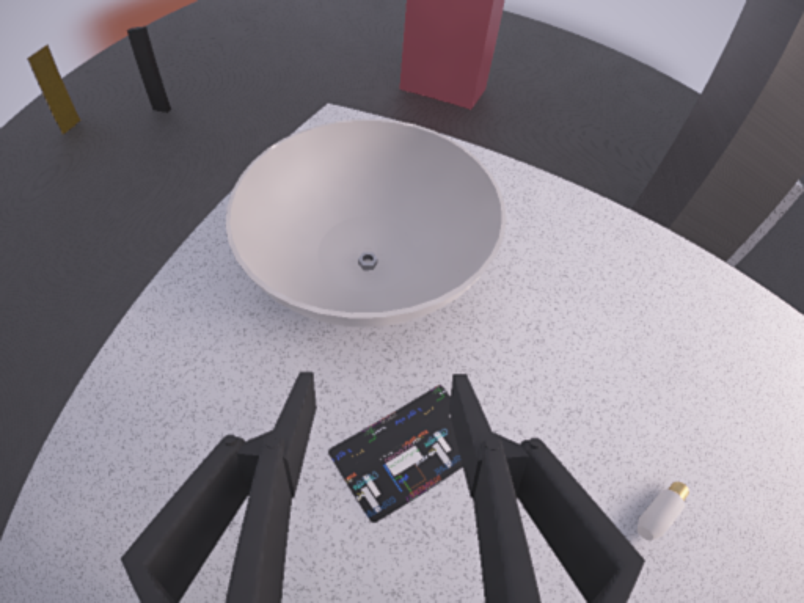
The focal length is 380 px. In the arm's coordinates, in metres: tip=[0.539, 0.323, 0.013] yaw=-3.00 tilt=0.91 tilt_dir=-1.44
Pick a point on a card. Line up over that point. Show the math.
Card: pixel (399, 456)
Going straight down, the gripper lands at: (380, 429)
Gap right in the image: about 0.012 m
Gap up in the image: about -0.018 m
Image right, in the arm's axes = (cos(yaw), sin(yaw)) = (cos(-3.00), sin(-3.00)) = (-0.990, -0.141)
Image up, in the arm's axes = (-sin(yaw), cos(yaw)) = (0.141, -0.990)
Move = gap right * image right + gap up * image up = 0.012 * (-0.990, -0.141) + (-0.018) * (0.141, -0.990) = (-0.014, 0.016) m
Goal = tip + move = (0.539, 0.323) + (-0.014, 0.016) = (0.525, 0.339) m
Length of the move = sqrt((-0.014)^2 + 0.016^2) = 0.021 m
Already lined up (within 0.02 m)? 0.021 >= 0.02, so no
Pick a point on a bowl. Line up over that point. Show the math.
Bowl: pixel (358, 209)
Going straight down, the gripper lands at: (380, 429)
Gap right in the image: about -0.022 m
Gap up in the image: about 0.181 m
Image right, in the arm's axes = (cos(yaw), sin(yaw)) = (cos(-3.00), sin(-3.00)) = (-0.990, -0.141)
Image up, in the arm's axes = (-sin(yaw), cos(yaw)) = (0.141, -0.990)
Move = gap right * image right + gap up * image up = -0.022 * (-0.990, -0.141) + 0.181 * (0.141, -0.990) = (0.047, -0.176) m
Goal = tip + move = (0.539, 0.323) + (0.047, -0.176) = (0.586, 0.147) m
Length of the move = sqrt(0.047^2 + (-0.176)^2) = 0.182 m
Already lined up (within 0.02 m)? 0.182 >= 0.02, so no
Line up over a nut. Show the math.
Nut: pixel (368, 264)
Going straight down, the gripper lands at: (380, 429)
Gap right in the image: about -0.010 m
Gap up in the image: about 0.119 m
Image right, in the arm's axes = (cos(yaw), sin(yaw)) = (cos(-3.00), sin(-3.00)) = (-0.990, -0.141)
Image up, in the arm's axes = (-sin(yaw), cos(yaw)) = (0.141, -0.990)
Move = gap right * image right + gap up * image up = -0.010 * (-0.990, -0.141) + 0.119 * (0.141, -0.990) = (0.027, -0.116) m
Goal = tip + move = (0.539, 0.323) + (0.027, -0.116) = (0.566, 0.207) m
Length of the move = sqrt(0.027^2 + (-0.116)^2) = 0.119 m
Already lined up (within 0.02 m)? 0.119 >= 0.02, so no
